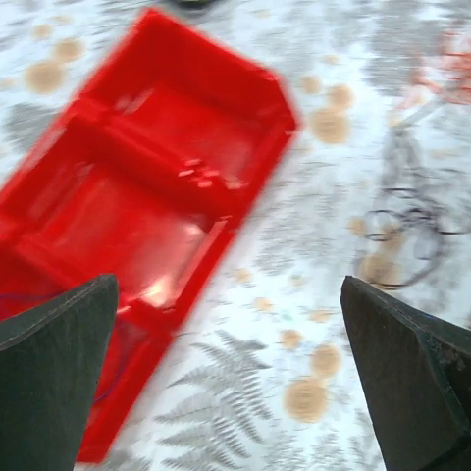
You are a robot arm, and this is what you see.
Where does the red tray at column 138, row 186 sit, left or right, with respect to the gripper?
left
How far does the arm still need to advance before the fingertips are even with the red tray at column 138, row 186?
approximately 20.6 centimeters
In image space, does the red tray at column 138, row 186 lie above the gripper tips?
yes
